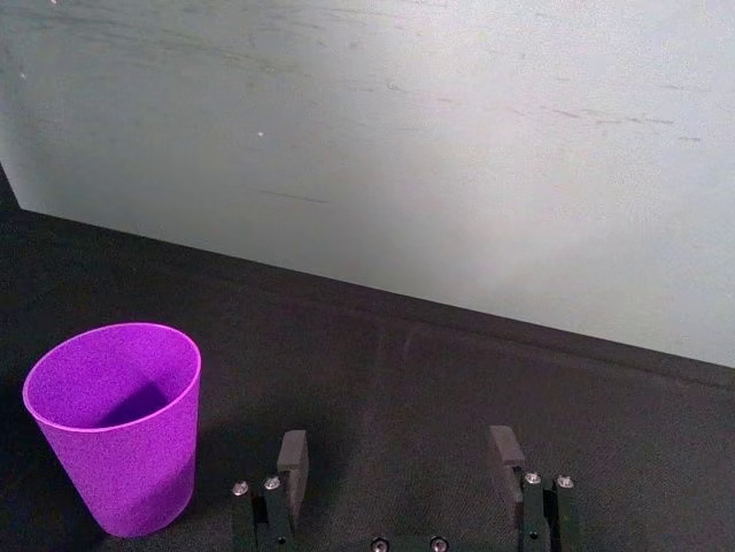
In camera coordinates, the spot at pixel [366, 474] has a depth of 25.4 cm.
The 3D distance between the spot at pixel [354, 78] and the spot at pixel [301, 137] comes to 11.5 cm.
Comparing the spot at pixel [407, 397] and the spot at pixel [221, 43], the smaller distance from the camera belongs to the spot at pixel [407, 397].
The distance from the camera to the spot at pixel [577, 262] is 66.6 cm.
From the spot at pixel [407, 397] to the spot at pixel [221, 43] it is 56.6 cm.
